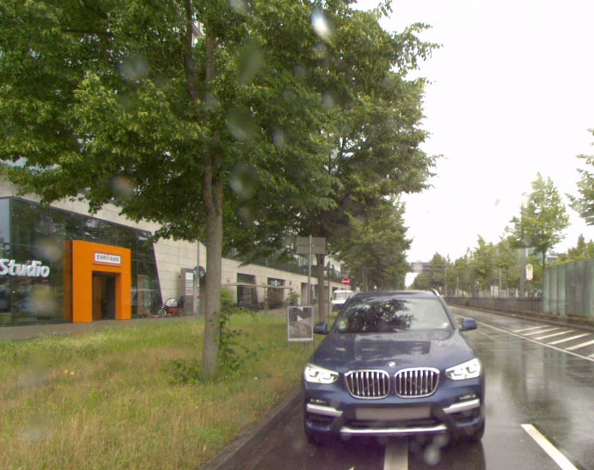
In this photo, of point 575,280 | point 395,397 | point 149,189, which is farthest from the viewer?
point 575,280

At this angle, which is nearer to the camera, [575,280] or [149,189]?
[149,189]

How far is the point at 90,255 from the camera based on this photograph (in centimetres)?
2552

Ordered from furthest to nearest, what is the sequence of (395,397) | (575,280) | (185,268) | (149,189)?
1. (185,268)
2. (575,280)
3. (149,189)
4. (395,397)

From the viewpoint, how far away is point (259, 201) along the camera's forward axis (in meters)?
10.1

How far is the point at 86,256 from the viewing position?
25176 millimetres

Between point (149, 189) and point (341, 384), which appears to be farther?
point (149, 189)

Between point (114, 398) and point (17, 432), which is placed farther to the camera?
point (114, 398)

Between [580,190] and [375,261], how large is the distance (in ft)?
77.5

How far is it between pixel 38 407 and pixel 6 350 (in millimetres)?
6785

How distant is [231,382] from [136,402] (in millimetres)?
1444

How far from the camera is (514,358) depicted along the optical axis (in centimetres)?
1026

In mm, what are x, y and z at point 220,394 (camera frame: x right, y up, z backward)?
(-1044, -2362, -6737)

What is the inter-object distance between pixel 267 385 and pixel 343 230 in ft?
34.9

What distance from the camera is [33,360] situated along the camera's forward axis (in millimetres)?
9560

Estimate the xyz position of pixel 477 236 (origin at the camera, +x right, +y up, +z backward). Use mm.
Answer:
(19192, 98, -43992)

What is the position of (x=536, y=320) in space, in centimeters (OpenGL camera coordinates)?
(1340, -459, -2203)

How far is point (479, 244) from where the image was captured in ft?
143

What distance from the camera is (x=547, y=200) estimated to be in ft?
78.8

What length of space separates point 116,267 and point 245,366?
20284 mm

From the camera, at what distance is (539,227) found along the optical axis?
2284 cm

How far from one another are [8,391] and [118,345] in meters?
5.01

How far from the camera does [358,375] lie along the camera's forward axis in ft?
13.2
